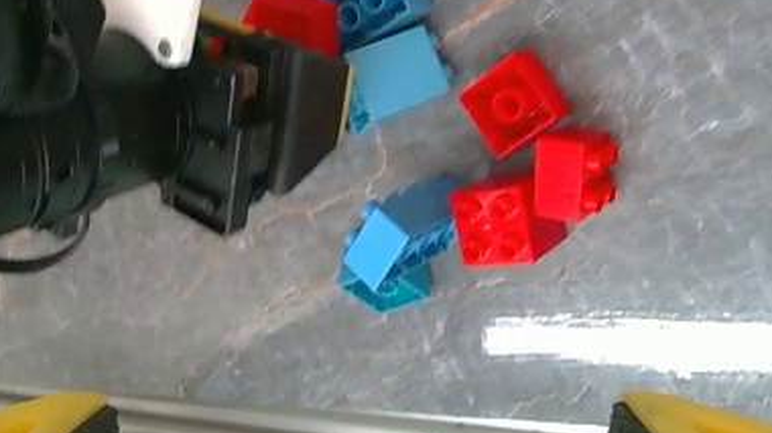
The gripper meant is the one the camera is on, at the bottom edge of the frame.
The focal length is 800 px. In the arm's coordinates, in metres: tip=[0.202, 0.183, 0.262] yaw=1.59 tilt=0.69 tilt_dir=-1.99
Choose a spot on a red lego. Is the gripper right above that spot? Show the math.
Red lego: at (515, 102)
Spot straight below the gripper: (766, 126)
Gap right in the picture ≈ -0.091 m
Gap up in the picture ≈ 0.004 m
Picture right, in the arm's axes = (cos(yaw), sin(yaw)) = (cos(1.59), sin(1.59)) = (-0.019, 1.000)
Picture up, in the arm's axes = (-sin(yaw), cos(yaw)) = (-1.000, -0.019)
Move = gap right * picture right + gap up * picture up = -0.091 * (-0.019, 1.000) + 0.004 * (-1.000, -0.019) = (-0.002, -0.091) m
New position = tip + move = (0.202, 0.183) + (-0.002, -0.091) = (0.200, 0.092) m
Length of the move = sqrt((-0.002)^2 + (-0.091)^2) = 0.091 m
Lined up (within 0.02 m)? 0.091 >= 0.02, so no
